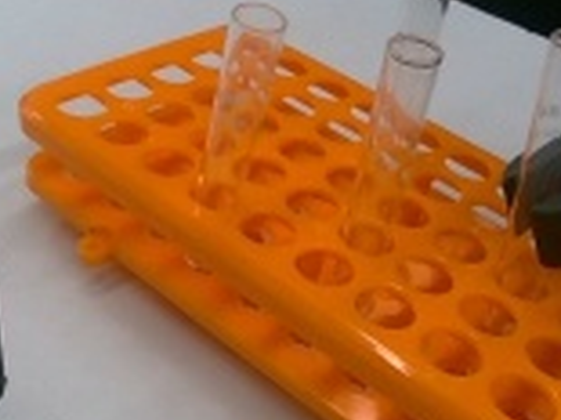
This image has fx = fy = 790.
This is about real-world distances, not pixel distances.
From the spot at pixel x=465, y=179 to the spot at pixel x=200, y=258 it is 10.6 centimeters.
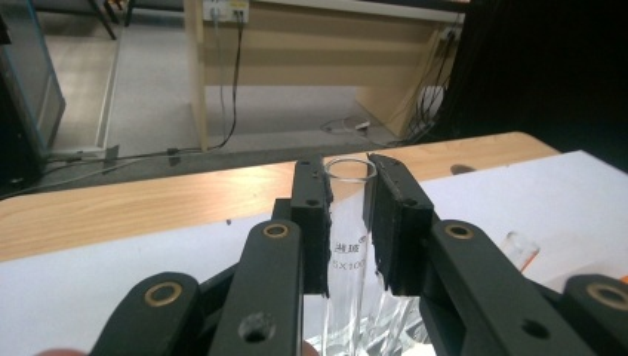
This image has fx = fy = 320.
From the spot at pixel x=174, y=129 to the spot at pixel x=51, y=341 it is 164.7 centimeters.
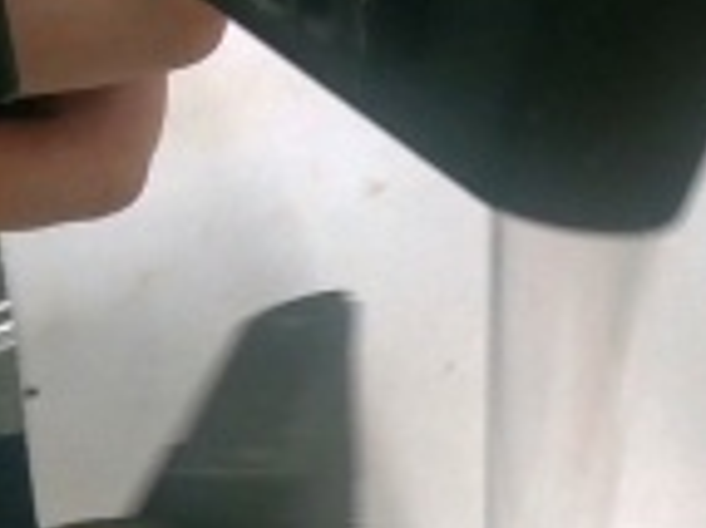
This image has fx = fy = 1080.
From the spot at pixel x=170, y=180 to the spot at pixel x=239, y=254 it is 4.4 centimeters.
